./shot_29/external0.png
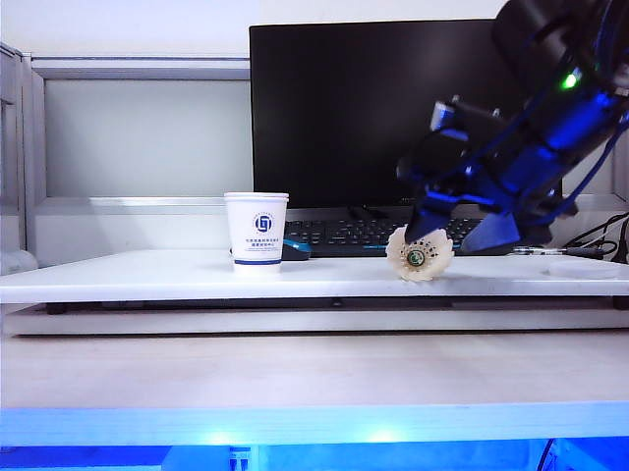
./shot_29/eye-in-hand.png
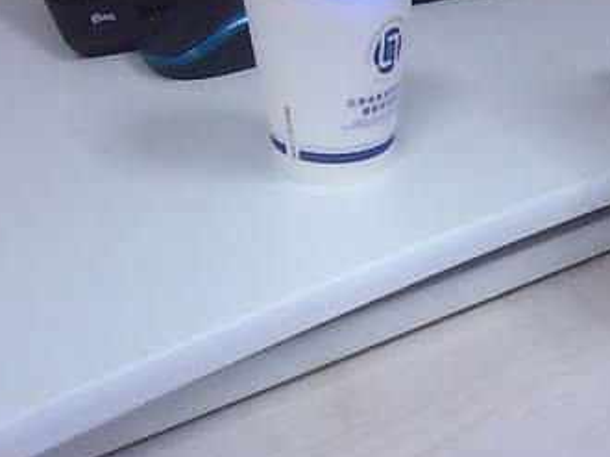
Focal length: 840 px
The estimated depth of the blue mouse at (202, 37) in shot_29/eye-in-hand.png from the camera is 45.7 cm.
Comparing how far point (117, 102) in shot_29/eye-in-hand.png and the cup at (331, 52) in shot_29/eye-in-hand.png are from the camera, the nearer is the cup at (331, 52) in shot_29/eye-in-hand.png.
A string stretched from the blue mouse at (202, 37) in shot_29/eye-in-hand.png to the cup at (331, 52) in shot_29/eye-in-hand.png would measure 15.0 cm.
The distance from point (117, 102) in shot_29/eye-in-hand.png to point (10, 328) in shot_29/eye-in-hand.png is 17.7 cm.
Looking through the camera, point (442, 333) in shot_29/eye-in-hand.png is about 34.3 cm away.
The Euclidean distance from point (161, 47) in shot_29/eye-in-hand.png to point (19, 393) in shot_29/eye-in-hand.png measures 24.9 cm.
